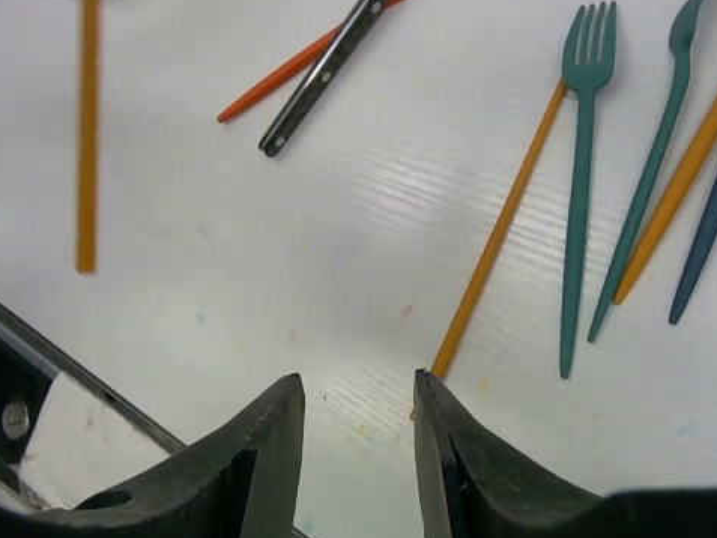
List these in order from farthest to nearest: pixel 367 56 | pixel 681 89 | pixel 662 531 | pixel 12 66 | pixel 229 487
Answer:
1. pixel 12 66
2. pixel 367 56
3. pixel 681 89
4. pixel 229 487
5. pixel 662 531

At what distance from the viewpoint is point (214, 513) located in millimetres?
71

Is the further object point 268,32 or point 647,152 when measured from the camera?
point 268,32

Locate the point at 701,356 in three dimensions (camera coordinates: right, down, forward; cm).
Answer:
(14.4, 3.7, 24.1)

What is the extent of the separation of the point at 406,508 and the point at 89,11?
425 millimetres

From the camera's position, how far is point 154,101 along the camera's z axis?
42.1cm

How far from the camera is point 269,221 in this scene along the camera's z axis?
0.358 metres

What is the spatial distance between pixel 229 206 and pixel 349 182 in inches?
3.36

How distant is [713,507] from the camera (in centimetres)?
3.2

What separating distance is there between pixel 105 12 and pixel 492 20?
30.4 cm

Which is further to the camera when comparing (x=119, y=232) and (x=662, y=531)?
(x=119, y=232)

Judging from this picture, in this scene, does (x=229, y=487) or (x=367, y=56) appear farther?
(x=367, y=56)

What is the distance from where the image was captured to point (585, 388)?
26.0 centimetres

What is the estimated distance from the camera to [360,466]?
0.307 meters

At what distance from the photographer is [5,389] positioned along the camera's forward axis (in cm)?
44.6

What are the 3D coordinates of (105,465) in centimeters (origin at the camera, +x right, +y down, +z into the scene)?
(-16.9, 13.1, 39.2)

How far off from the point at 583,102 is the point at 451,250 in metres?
0.091

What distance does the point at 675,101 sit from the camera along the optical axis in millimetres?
254

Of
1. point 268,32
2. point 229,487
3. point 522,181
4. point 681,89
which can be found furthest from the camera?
point 268,32

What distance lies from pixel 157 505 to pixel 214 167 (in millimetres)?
336

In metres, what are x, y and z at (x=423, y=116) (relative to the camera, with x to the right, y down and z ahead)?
(0.034, -0.080, 0.320)

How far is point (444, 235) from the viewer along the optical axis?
30.4 cm
